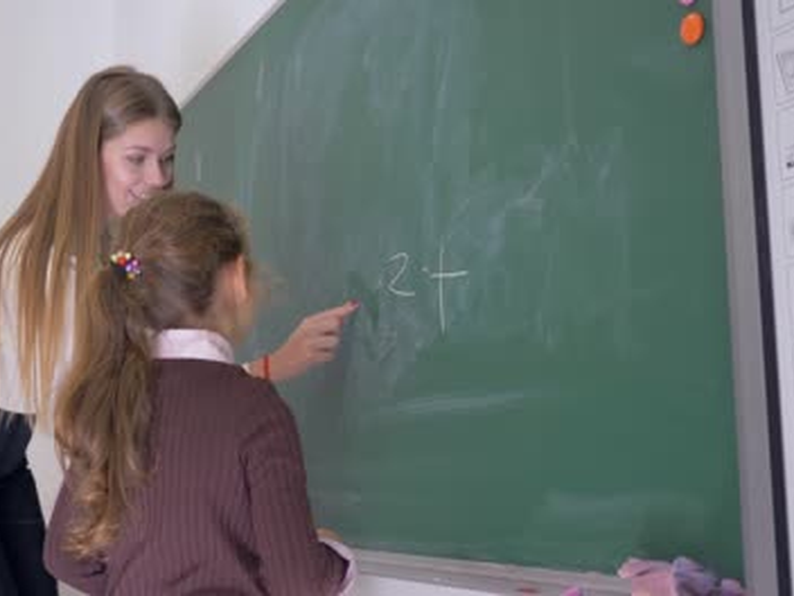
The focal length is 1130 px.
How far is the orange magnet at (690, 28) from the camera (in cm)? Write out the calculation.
Edge pixels: (692, 11), (692, 46)
True size: about 4.0 cm
Size in pixels = 46 - 11 = 35 px
Depth = focal length * true size / size in pixels = 1130 * 4.0 / 35 = 129.1 cm
